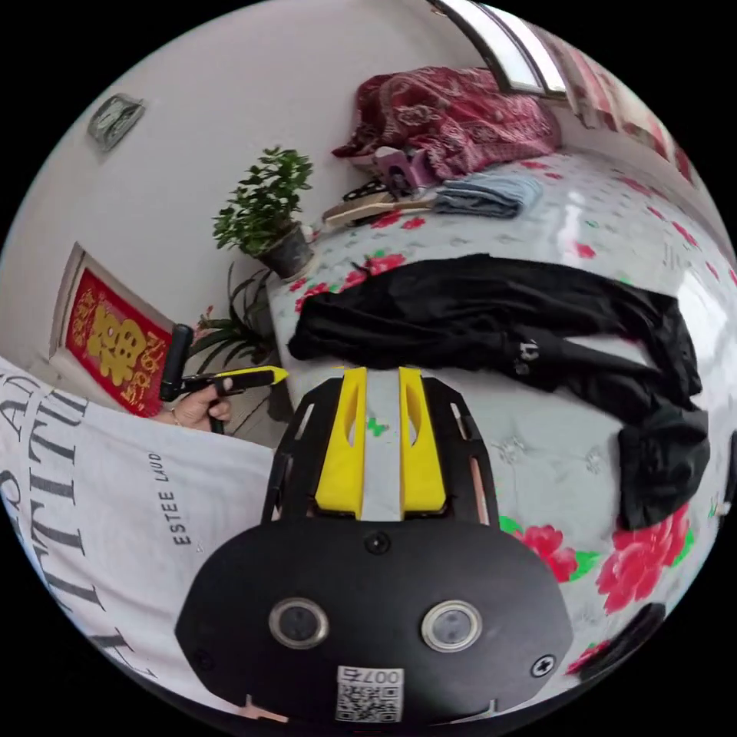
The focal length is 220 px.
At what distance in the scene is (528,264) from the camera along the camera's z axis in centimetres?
31.3

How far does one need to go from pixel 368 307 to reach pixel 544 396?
1.074 feet

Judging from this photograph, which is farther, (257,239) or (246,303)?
(246,303)

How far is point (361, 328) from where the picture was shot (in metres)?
0.395

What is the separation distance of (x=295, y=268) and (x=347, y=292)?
0.407 m

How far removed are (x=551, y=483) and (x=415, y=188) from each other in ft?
3.457

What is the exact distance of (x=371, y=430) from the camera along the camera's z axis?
12.90 inches

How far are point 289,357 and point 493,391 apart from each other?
0.455 metres

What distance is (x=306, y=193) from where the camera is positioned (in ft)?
2.838

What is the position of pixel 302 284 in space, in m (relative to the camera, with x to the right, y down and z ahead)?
(-0.243, -0.332, 0.710)

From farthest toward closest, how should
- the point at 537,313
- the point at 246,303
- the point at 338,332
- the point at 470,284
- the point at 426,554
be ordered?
1. the point at 246,303
2. the point at 338,332
3. the point at 470,284
4. the point at 537,313
5. the point at 426,554

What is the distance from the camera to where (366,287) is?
438 mm

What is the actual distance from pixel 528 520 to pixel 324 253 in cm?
95.8

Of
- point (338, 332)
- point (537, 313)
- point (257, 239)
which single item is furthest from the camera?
point (257, 239)

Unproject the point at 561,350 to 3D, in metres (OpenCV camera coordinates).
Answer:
(0.243, -0.034, 0.209)

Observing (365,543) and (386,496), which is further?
(386,496)

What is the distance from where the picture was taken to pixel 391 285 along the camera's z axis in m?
0.390

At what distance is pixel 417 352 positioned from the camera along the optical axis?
334 millimetres

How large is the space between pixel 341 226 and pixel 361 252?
0.397m

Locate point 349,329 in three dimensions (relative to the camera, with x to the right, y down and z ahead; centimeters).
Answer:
(-3.9, -9.2, 40.6)

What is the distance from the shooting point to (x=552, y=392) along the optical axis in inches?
8.98

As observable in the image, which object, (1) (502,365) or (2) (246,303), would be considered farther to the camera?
(2) (246,303)

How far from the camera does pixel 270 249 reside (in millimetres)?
608
